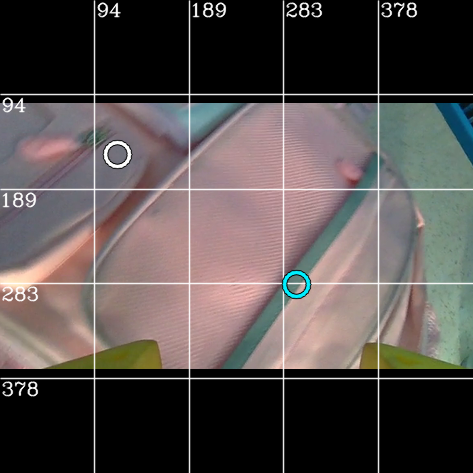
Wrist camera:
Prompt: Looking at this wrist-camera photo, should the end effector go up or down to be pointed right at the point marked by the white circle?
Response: up

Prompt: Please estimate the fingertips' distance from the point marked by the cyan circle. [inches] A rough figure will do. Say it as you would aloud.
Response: four inches

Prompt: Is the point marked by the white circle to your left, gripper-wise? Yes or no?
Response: yes

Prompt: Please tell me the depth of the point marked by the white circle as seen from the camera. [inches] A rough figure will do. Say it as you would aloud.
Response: eight inches

